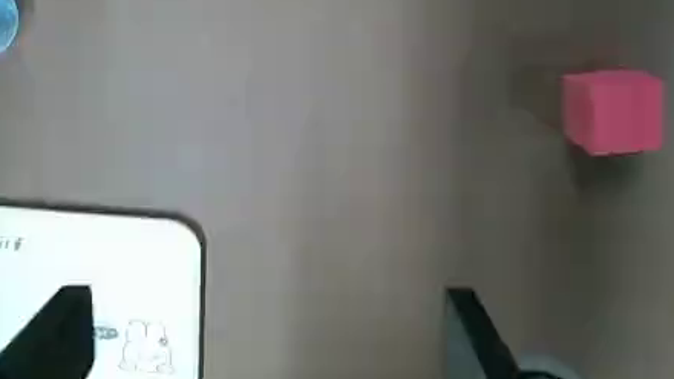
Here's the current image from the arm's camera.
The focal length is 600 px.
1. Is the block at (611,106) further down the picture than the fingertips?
No.
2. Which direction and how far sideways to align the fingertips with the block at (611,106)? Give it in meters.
Should be 0.264 m right.
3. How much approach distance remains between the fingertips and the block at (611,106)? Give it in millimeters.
I'd say 352 mm.
